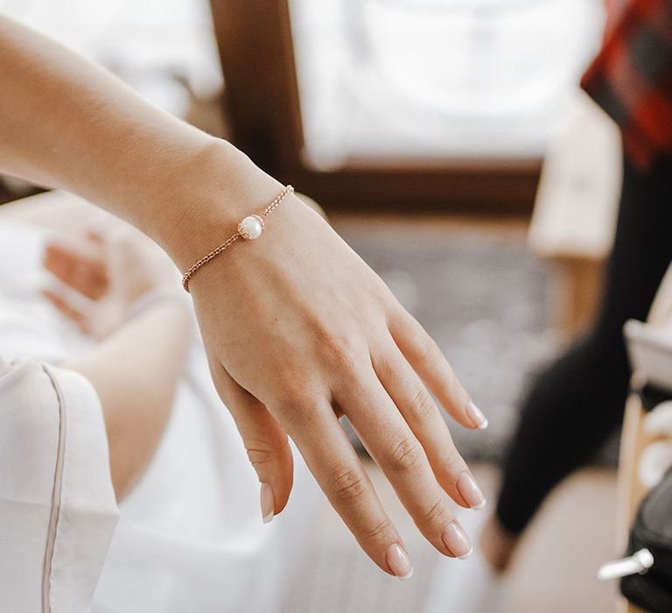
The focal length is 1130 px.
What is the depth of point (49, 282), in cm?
72.2
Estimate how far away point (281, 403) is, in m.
0.472
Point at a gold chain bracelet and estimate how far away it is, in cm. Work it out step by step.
Location: (242, 232)
Opposite edges: (182, 282), (293, 189)
Span in the image = √((293 - 182)² + (282 - 189)²) = 145 px
True span ≈ 6.2 cm
Depth = focal length · true span / span in the image = 1130 · 6.2 / 145 = 48.3 cm
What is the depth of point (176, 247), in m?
0.495
